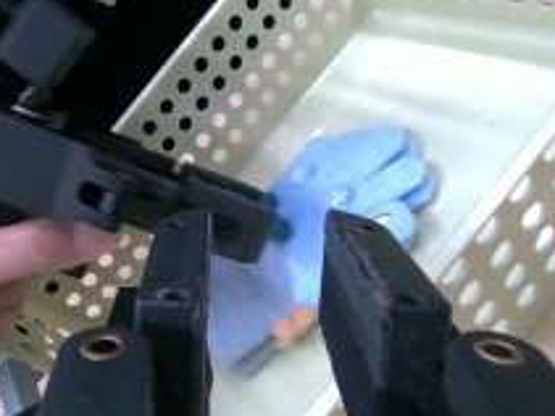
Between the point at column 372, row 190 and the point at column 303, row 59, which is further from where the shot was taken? point at column 303, row 59
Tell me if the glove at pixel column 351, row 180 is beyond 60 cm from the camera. No
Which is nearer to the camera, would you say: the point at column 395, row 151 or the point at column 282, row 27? point at column 395, row 151
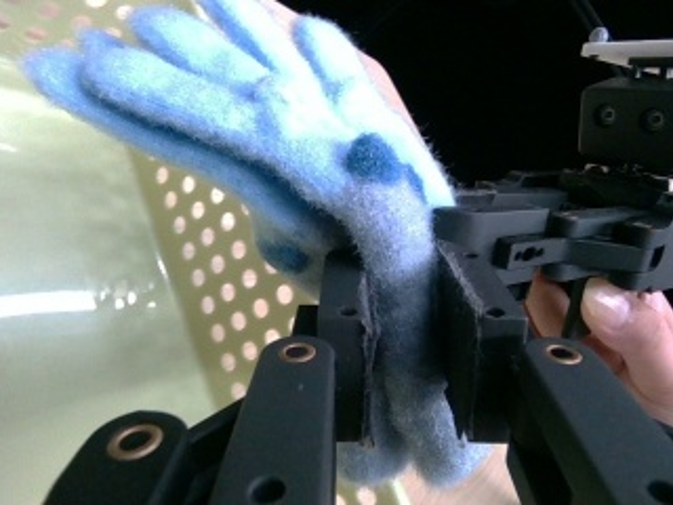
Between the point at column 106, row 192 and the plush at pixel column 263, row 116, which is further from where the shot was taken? point at column 106, row 192
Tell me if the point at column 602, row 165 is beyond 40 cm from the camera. No
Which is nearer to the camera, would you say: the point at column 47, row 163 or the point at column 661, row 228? point at column 661, row 228
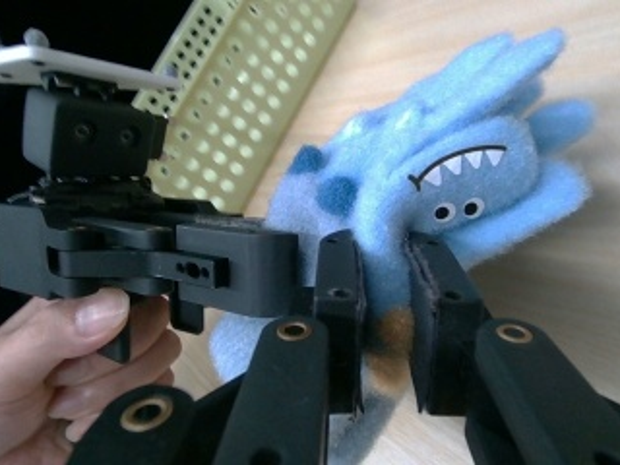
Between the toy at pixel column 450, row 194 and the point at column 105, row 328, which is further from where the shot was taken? point at column 105, row 328
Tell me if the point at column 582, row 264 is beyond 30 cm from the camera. No
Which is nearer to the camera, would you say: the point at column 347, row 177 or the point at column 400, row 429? point at column 347, row 177
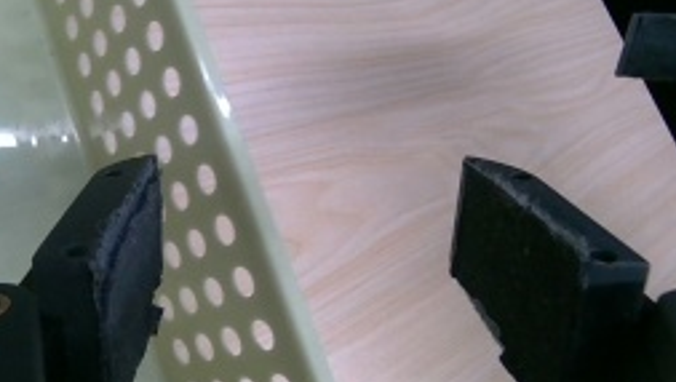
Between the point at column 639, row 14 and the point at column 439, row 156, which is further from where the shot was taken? point at column 439, row 156
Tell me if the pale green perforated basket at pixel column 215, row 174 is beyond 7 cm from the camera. Yes
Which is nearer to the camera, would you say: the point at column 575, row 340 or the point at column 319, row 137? point at column 575, row 340
